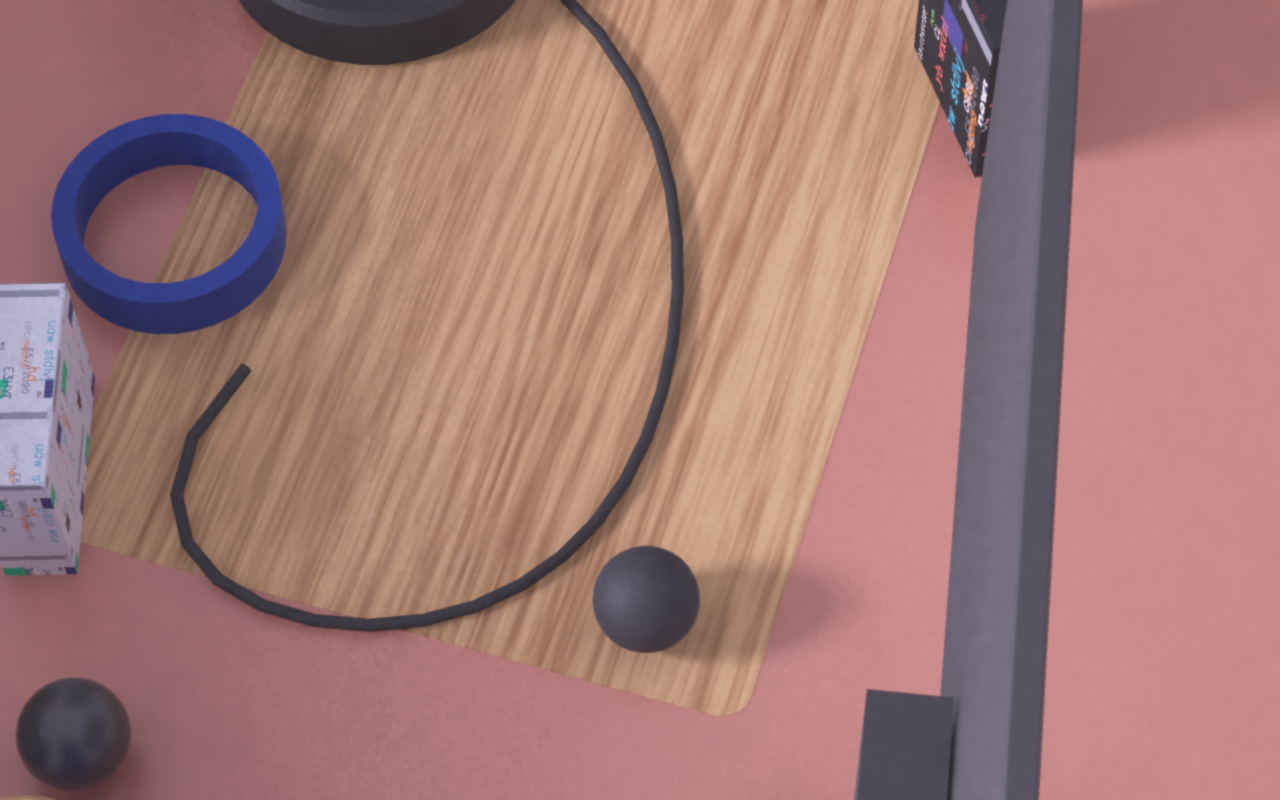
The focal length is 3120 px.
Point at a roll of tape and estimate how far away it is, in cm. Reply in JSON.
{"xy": [152, 152], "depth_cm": 132.1}
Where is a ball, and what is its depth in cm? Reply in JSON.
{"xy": [73, 734], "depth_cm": 115.0}
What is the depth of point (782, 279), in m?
1.298
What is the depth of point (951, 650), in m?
0.985
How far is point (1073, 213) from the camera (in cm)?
131.4
